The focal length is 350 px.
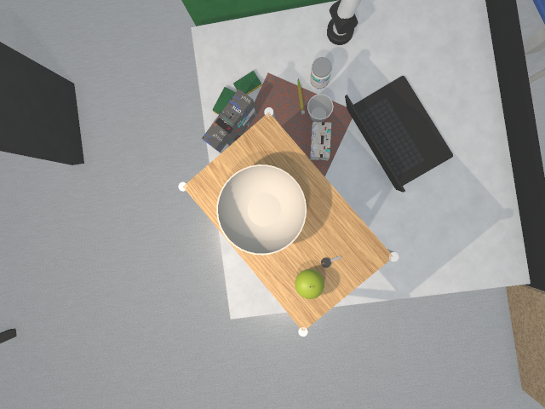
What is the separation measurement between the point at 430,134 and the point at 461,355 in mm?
1358

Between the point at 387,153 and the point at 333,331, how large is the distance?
1.154 meters

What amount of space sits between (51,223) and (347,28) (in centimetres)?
197.1

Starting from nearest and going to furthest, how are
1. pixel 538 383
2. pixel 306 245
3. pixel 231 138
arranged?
pixel 306 245, pixel 231 138, pixel 538 383

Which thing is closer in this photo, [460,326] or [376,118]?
[376,118]

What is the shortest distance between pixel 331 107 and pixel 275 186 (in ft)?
1.742

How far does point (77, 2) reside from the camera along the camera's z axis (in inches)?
83.93

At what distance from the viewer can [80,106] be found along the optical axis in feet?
6.953

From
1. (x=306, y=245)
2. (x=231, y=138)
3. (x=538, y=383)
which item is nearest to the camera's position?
(x=306, y=245)

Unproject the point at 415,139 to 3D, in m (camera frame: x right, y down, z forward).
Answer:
(0.512, -0.234, 1.260)

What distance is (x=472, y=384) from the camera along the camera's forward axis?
6.303 feet

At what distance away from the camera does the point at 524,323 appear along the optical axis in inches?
70.57

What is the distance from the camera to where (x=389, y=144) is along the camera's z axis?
1266 mm

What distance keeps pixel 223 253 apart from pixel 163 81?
1.276 metres

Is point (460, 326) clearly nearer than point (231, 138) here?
No

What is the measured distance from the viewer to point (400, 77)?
1.267m

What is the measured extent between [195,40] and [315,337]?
1617 millimetres

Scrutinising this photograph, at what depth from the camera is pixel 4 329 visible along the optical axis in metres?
2.132

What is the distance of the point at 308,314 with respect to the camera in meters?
0.809

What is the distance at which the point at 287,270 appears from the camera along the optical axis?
0.814 m

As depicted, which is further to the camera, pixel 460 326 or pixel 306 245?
pixel 460 326

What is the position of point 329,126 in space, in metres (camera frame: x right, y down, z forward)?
(0.197, -0.271, 1.223)

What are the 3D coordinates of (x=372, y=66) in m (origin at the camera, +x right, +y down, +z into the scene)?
(0.367, -0.508, 1.289)
